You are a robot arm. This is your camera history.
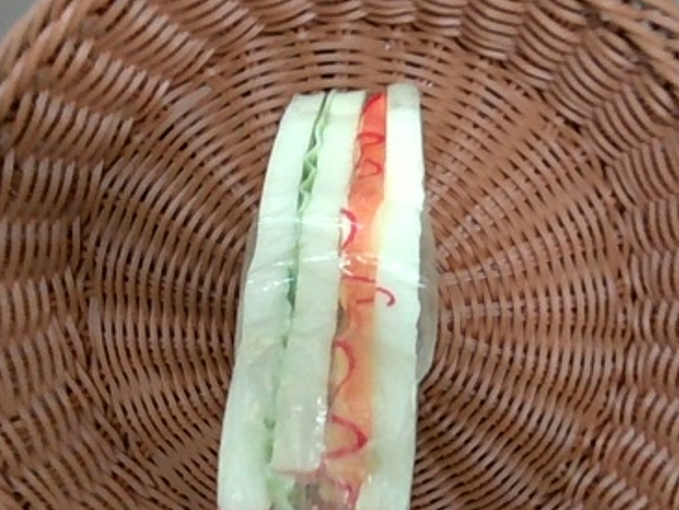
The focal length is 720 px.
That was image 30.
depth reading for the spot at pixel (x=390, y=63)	0.27 meters
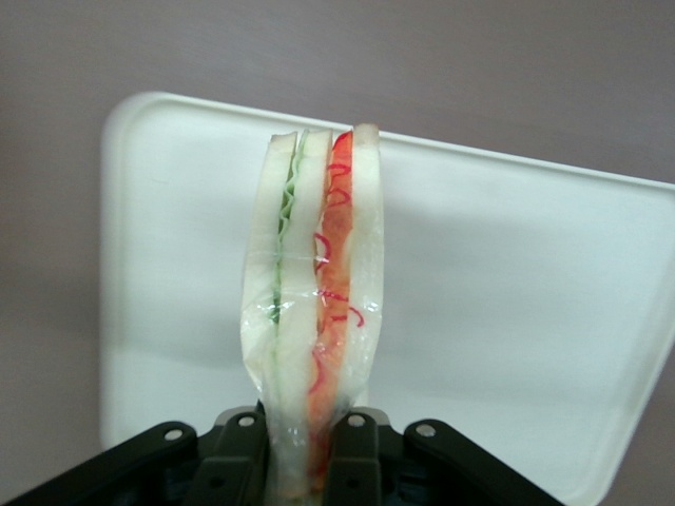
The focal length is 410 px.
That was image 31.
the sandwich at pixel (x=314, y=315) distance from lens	0.13 meters
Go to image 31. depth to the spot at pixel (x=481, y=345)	0.29 meters
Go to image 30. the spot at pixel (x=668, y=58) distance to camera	0.22 meters
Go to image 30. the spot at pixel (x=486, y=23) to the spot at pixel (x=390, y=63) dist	0.04 meters
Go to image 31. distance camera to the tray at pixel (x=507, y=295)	0.28 meters
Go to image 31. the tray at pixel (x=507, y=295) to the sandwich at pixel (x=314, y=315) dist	0.19 meters
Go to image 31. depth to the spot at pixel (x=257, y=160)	0.25 meters
